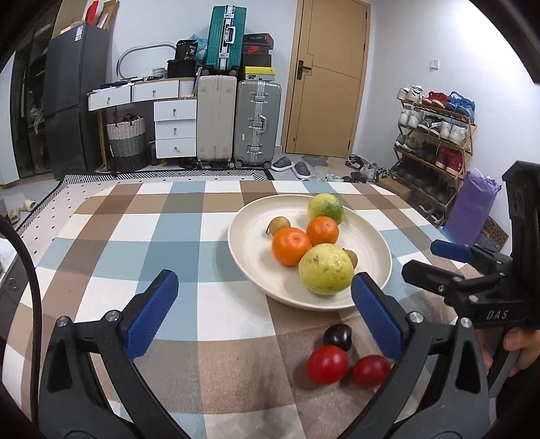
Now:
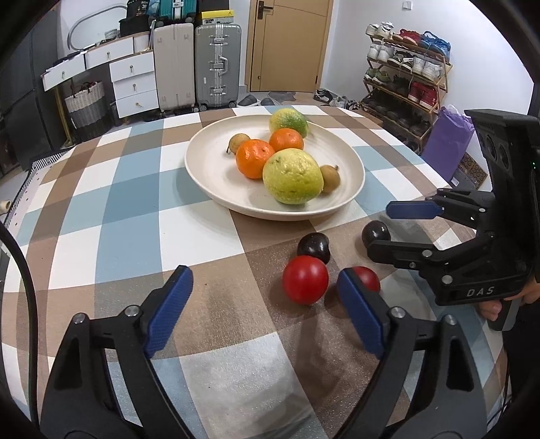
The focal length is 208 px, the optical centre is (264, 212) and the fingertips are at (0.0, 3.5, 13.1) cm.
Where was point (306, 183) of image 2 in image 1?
[341, 279]
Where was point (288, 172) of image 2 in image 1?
[326, 271]
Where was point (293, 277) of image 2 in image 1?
[317, 363]
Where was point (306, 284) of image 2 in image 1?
[328, 370]
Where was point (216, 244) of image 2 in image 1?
[250, 324]
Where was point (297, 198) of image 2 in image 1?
[330, 291]
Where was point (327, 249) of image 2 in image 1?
[349, 338]
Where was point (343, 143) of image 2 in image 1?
[374, 230]
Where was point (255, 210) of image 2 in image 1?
[290, 301]
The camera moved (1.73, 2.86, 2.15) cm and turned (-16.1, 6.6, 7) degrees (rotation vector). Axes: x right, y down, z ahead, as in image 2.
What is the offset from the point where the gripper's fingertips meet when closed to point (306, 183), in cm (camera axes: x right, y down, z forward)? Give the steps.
Same point in image 1: (341, 279)
Lens distortion: too large to triangulate
Estimated depth ≈ 18.0 cm
Right of the camera = (x - centre x) * depth / focal length = (306 - 264) * 18.0 / 208 = 3.6 cm
Down from the camera = (y - centre y) * depth / focal length = (183 - 212) * 18.0 / 208 = -2.5 cm
Offset = (right, down, depth) - fingertips = (3.6, -2.5, 18.0) - (0.0, 3.5, 13.1) = (3.6, -6.0, 4.9) cm
Between the fingers? no
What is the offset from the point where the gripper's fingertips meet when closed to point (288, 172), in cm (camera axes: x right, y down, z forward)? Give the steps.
Same point in image 1: (326, 271)
Lens distortion: too large to triangulate
Estimated depth ≈ 17.9 cm
Right of the camera = (x - centre x) * depth / focal length = (288 - 264) * 17.9 / 208 = 2.1 cm
Down from the camera = (y - centre y) * depth / focal length = (172 - 212) * 17.9 / 208 = -3.4 cm
Offset = (right, down, depth) - fingertips = (2.1, -3.4, 17.9) - (0.0, 3.5, 13.1) = (2.1, -6.9, 4.8) cm
Between the fingers? no
